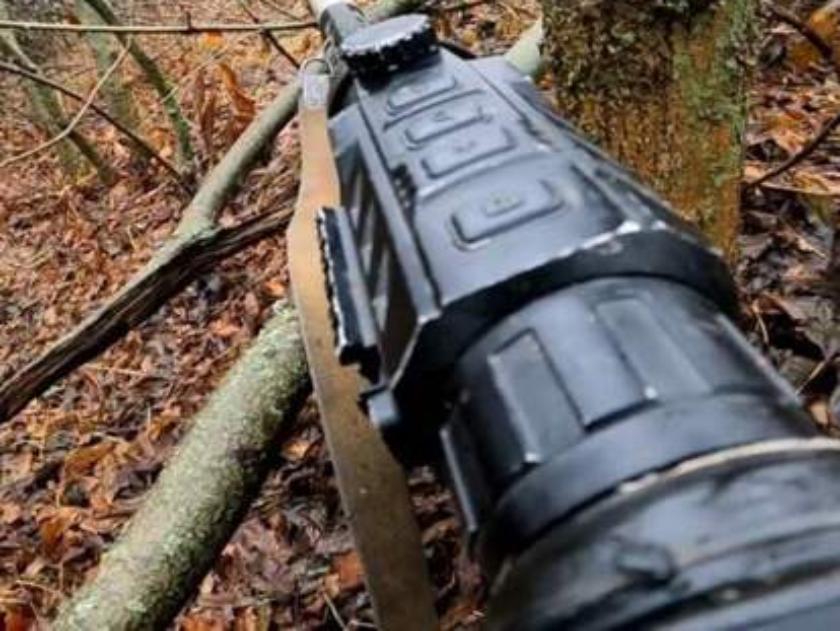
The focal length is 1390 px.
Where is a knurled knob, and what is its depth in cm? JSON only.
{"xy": [388, 45], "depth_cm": 50.6}
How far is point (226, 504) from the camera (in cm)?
66.8
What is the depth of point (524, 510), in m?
0.36
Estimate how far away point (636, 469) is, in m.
0.35
